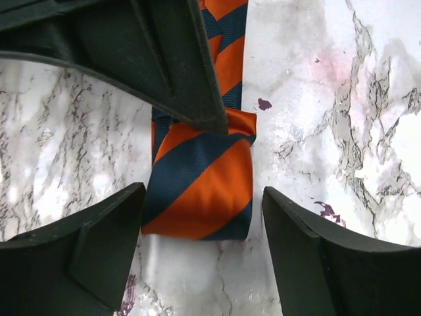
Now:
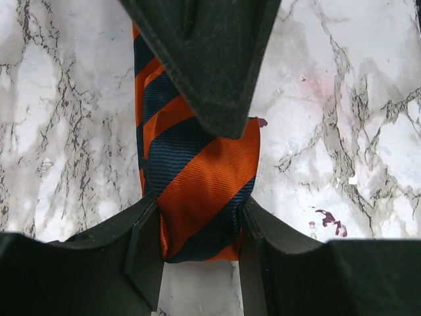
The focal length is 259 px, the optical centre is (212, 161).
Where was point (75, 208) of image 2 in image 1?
[71, 179]
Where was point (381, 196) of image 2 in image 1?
[389, 193]
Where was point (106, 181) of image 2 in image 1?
[101, 155]
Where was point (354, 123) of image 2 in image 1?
[369, 111]
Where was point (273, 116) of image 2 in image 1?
[278, 99]
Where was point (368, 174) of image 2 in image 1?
[378, 168]
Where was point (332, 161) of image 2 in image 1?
[339, 151]
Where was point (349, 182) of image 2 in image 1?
[355, 175]
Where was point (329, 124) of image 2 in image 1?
[341, 111]
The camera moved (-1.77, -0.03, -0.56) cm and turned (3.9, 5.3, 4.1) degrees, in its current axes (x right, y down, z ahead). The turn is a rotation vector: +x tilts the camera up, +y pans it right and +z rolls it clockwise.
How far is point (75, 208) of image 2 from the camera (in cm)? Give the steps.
Match in image 1: (71, 179)
Lens distortion: small
Without the rotation = (71, 179) rotated by (-3.9, -5.3, -4.1) degrees = (39, 210)
Shift in x = 39 - 75 = -36 px
Pixels from centre = 39 - 212 = -173 px
Depth = (focal length * move right - pixels from centre * move ahead) / shift = (259 * (-1.77) - (-173) * (-0.56)) / (-36) = (-458.43 - 96.88) / (-36) = -555.31 / (-36) = 15.4 cm
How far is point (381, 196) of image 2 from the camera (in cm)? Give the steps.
Match in image 1: (389, 193)
Lens distortion: small
Without the rotation = (389, 193) rotated by (-3.9, -5.3, -4.1) degrees = (360, 197)
Shift in x = 360 - 381 = -21 px
Pixels from centre = 360 - 212 = 148 px
Depth = (focal length * move right - pixels from centre * move ahead) / shift = (259 * (-1.77) - 148 * (-0.56)) / (-21) = (-458.43 - (-82.88)) / (-21) = -375.55 / (-21) = 17.9 cm
